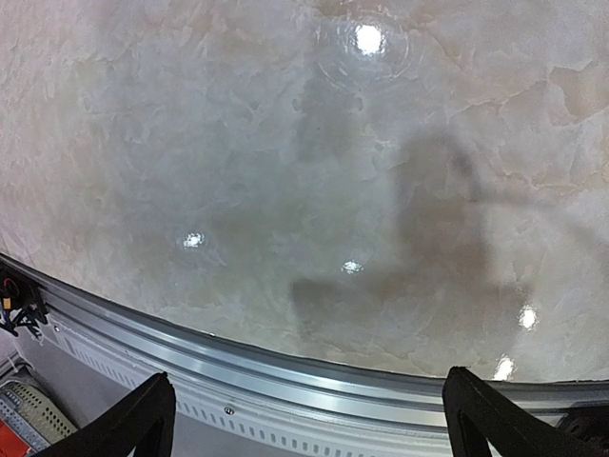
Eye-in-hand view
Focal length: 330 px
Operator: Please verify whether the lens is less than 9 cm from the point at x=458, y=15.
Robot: nope
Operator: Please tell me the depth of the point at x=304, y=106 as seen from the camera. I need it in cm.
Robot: It's about 15.8 cm away.
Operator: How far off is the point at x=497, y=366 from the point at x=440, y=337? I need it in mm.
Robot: Best guess: 52 mm.
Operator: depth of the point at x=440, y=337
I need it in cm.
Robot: Its depth is about 18.4 cm.
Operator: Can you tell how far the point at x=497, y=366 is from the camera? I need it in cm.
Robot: Approximately 18.0 cm.
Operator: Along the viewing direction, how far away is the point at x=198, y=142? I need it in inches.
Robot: Roughly 7.1 in from the viewpoint.
